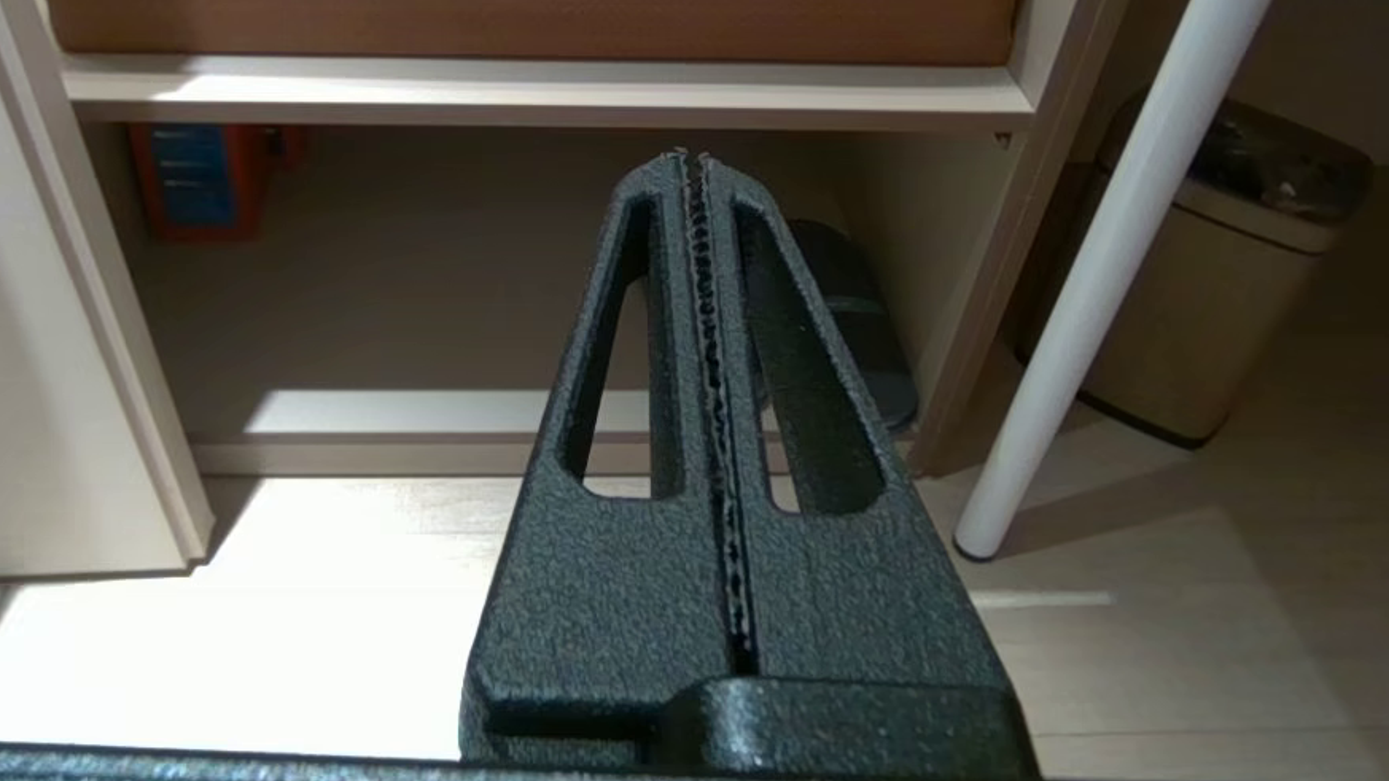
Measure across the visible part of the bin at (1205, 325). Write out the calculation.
Real size ≈ 32.2 cm
Opposite edges: (1151, 434), (1304, 128)
Size in pixels = √((1304 - 1151)² + (434 - 128)²) = 342 px
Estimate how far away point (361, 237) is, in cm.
112.0
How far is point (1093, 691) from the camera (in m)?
0.821
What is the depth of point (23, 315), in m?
0.682
